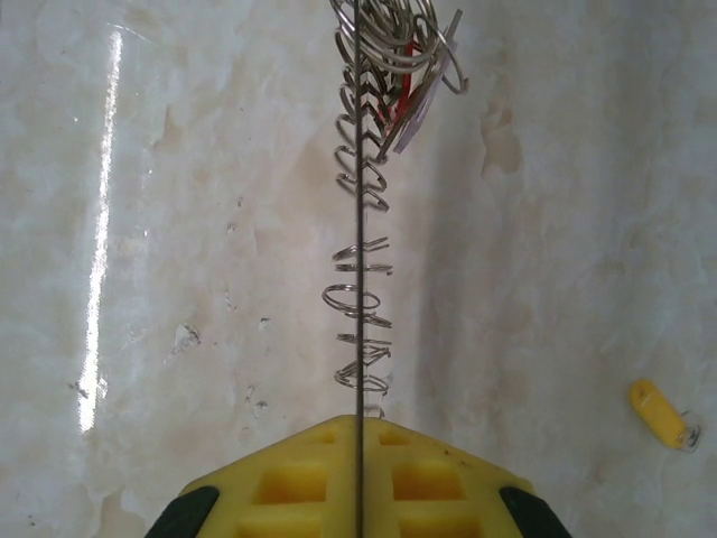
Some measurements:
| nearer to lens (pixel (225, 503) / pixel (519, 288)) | Pixel (225, 503). |
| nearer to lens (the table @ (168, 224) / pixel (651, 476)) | The table @ (168, 224). |
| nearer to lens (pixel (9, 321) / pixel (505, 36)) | Pixel (9, 321). |
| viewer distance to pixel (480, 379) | 266 millimeters. |
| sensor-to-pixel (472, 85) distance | 265 millimeters. |
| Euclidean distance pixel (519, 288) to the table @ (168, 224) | 207 millimeters. |
